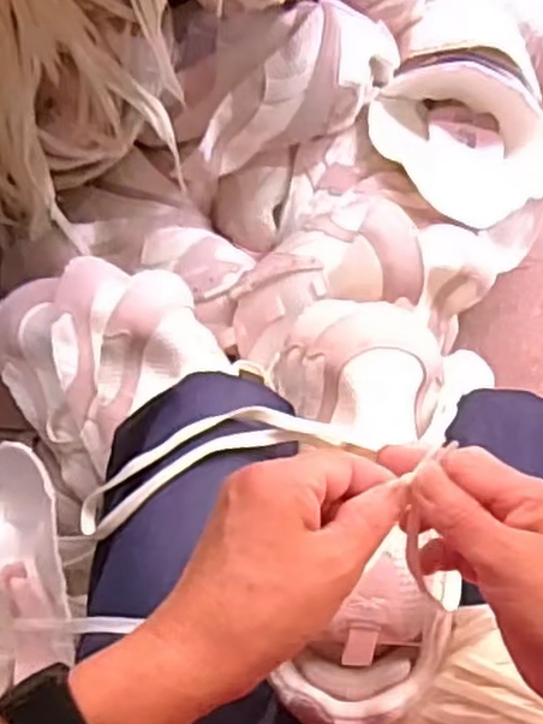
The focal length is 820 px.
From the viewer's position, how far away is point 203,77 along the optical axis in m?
0.779

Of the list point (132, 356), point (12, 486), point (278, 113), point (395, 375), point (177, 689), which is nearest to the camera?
point (177, 689)

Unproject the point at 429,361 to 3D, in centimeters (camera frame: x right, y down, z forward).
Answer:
(9.4, 0.0, 48.6)

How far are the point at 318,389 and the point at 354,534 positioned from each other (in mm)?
198

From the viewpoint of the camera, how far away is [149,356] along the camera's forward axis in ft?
2.228

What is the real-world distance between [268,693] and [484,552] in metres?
0.199

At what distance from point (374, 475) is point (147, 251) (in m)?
0.526

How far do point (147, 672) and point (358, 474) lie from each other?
0.374 ft

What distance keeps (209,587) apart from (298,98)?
1.918 ft

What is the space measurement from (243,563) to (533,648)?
0.117 metres

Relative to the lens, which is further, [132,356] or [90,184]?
[90,184]

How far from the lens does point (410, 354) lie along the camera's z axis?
0.479 meters

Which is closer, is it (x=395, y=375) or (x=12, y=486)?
(x=395, y=375)

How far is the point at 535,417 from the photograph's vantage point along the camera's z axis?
0.493 meters

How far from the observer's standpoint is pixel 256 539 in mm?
291

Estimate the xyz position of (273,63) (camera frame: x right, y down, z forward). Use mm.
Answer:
(6, -254, 760)

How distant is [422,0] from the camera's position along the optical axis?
0.887 m

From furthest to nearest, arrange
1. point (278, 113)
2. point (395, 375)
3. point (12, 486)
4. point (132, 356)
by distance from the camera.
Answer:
1. point (278, 113)
2. point (132, 356)
3. point (12, 486)
4. point (395, 375)

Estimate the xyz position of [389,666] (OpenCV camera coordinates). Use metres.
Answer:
(0.068, 0.176, 0.452)

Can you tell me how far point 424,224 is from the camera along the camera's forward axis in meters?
0.777

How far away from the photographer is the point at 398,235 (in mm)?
675

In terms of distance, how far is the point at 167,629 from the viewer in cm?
28.2

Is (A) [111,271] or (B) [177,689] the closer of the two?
(B) [177,689]
